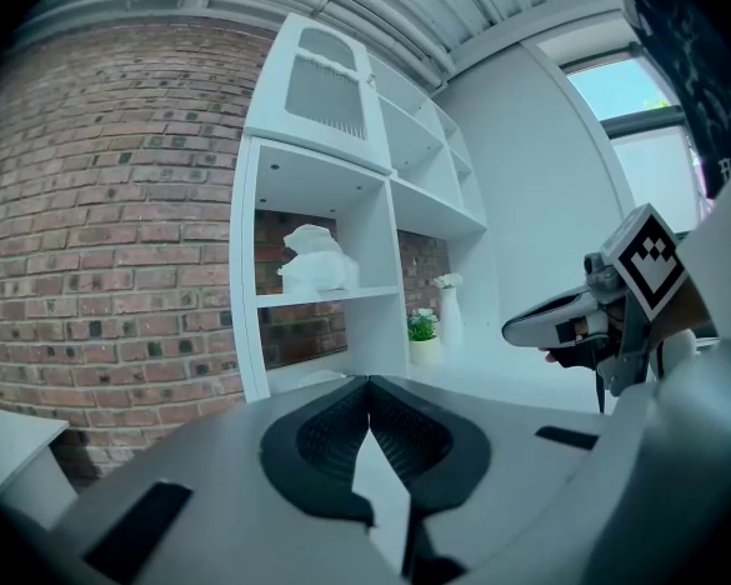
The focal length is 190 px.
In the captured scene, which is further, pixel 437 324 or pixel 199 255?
pixel 437 324

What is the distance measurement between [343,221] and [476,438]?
527 millimetres

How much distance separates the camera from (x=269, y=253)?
495 millimetres

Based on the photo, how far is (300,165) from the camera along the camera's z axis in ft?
0.928

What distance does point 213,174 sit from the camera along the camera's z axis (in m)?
0.393

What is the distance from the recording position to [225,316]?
1.379 ft

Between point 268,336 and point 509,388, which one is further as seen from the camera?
point 268,336

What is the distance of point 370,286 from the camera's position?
16.93 inches

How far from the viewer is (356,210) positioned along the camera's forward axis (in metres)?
0.451

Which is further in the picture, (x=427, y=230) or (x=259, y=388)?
(x=427, y=230)

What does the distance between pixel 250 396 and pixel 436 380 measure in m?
0.444

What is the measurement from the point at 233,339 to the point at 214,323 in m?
0.064

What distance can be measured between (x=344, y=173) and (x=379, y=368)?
426 millimetres

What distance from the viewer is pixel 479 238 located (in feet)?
2.690

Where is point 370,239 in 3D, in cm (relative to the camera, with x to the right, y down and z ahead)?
(1.1, -12.1, 41.8)

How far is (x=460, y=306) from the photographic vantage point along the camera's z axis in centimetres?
94.7

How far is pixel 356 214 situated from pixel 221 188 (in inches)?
15.62

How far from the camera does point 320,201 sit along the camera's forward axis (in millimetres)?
427

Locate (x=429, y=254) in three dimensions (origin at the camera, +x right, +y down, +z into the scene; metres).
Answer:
(0.348, -0.207, 0.985)

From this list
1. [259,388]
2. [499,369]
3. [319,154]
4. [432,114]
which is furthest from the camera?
[432,114]

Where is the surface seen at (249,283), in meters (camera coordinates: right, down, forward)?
(-0.142, -0.011, 0.210)

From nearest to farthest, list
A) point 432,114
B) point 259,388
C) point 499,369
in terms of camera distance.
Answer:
point 259,388
point 499,369
point 432,114

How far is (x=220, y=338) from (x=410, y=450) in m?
0.517
